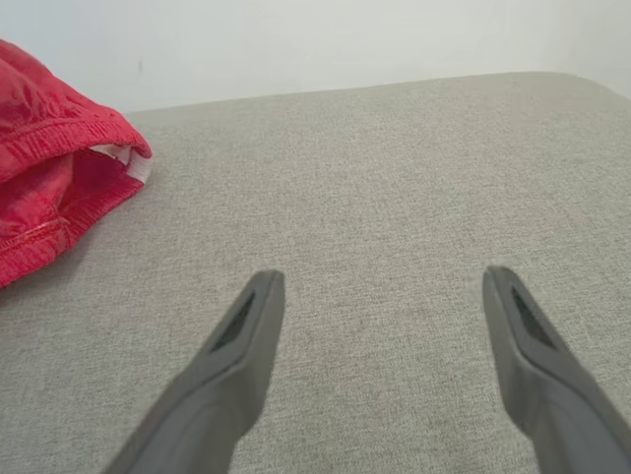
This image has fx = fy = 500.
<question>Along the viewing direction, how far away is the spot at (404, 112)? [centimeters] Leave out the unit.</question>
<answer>41.3</answer>
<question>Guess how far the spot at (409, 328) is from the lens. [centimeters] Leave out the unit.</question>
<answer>21.7</answer>
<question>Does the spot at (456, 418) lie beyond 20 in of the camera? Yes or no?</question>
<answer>no</answer>
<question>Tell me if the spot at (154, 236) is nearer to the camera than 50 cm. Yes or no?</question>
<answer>yes</answer>
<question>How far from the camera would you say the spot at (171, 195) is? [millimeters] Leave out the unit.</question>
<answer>327</answer>
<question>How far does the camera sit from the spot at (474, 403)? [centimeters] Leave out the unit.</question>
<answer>18.4</answer>
